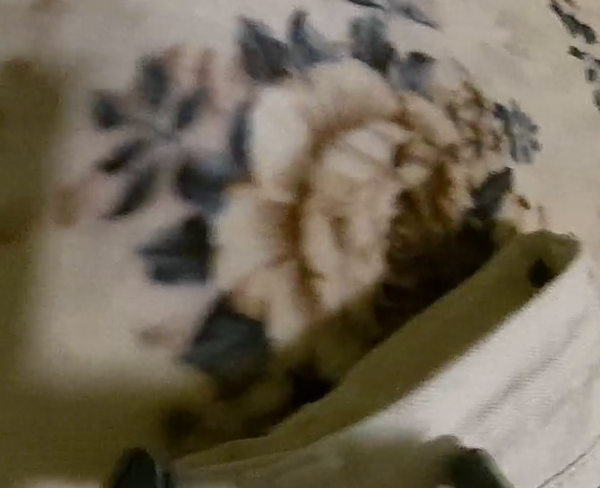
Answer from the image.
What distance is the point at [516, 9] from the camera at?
219 mm
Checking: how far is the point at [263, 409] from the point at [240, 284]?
40 mm
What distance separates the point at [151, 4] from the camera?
136 mm
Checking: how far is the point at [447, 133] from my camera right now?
182 mm
